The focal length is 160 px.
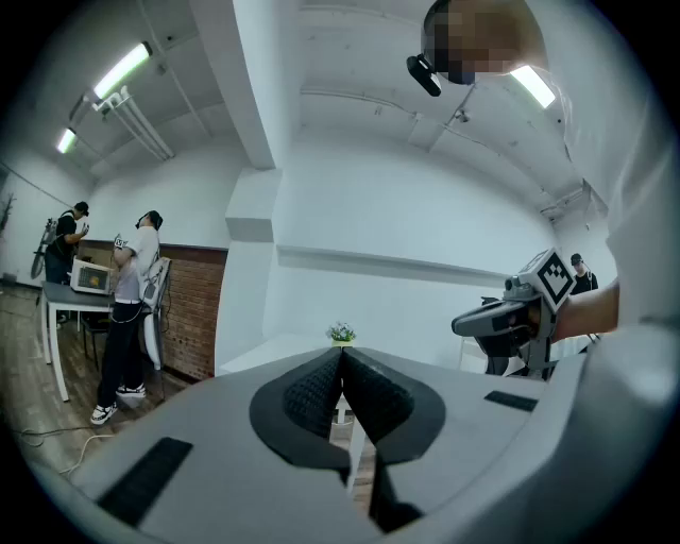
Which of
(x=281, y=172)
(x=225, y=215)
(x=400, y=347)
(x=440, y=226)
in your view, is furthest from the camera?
(x=440, y=226)

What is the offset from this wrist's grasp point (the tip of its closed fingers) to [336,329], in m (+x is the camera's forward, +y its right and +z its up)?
(0.822, -0.033, -0.312)

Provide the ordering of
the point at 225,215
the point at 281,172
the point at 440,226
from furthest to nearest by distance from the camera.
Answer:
the point at 440,226
the point at 281,172
the point at 225,215

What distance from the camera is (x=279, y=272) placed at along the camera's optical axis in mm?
1442

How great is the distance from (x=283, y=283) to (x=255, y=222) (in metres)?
0.582

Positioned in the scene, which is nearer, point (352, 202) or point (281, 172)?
point (281, 172)

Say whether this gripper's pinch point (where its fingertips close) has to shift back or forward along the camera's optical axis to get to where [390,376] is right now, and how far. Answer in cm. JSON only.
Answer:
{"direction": "back", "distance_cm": 4.3}

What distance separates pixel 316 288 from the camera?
4.756 feet

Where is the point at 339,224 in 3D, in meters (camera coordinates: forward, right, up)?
(1.437, -0.009, 0.408)

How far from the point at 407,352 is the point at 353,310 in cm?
69.6

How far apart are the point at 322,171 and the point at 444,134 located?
5.690ft

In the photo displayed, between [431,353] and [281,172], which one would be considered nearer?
[281,172]

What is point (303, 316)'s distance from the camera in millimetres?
1389

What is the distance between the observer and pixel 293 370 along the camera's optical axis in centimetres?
7.3

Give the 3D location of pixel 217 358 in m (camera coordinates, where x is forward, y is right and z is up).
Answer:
(1.068, -1.047, -0.762)

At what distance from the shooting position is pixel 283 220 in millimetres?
1385

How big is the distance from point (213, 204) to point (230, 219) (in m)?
0.568

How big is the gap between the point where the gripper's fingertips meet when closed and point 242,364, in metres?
0.711

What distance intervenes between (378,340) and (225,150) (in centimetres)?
288.9

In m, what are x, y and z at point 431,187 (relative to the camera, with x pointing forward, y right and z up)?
(1.681, 1.111, 0.996)

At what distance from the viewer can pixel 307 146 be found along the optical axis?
1607 mm

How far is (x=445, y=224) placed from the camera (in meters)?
1.589

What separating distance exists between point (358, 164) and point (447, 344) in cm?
223.2

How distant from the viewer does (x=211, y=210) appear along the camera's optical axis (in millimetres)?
1372

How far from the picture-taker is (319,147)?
1619 mm

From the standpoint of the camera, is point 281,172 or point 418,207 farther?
point 418,207

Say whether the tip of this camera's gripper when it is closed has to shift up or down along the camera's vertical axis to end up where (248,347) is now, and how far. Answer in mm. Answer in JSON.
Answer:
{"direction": "down", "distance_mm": 581}
